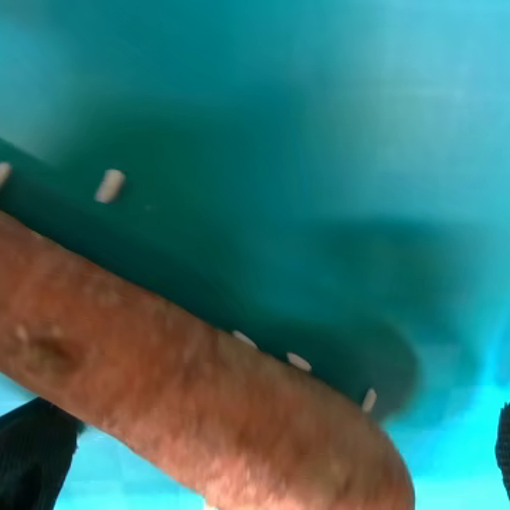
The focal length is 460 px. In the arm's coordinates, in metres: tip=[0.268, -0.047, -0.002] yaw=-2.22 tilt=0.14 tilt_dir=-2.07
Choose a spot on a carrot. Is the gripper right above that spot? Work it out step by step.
Carrot: at (231, 418)
Going straight down, the gripper lands at: (282, 419)
Gap right in the image ≈ -0.011 m
Gap up in the image ≈ 0.013 m
Image right, in the arm's axes = (cos(yaw), sin(yaw)) = (cos(-2.22), sin(-2.22)) = (-0.605, -0.797)
Image up, in the arm's axes = (-sin(yaw), cos(yaw)) = (0.797, -0.605)
Move = gap right × image right + gap up × image up = -0.011 × (-0.605, -0.797) + 0.013 × (0.797, -0.605) = (0.017, 0.001) m
Goal = tip + move = (0.268, -0.047) + (0.017, 0.001) = (0.285, -0.046) m
Length of the move = √(0.017² + 0.001²) = 0.017 m
Lined up (within 0.02 m)? 0.017 < 0.02, so yes
